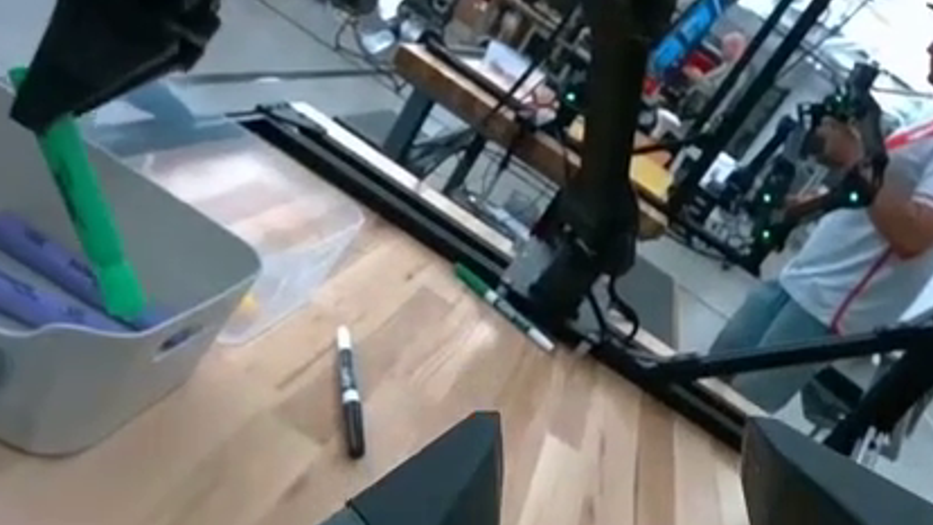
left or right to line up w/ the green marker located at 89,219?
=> left
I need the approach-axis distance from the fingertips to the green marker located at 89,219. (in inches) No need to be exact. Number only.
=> 10
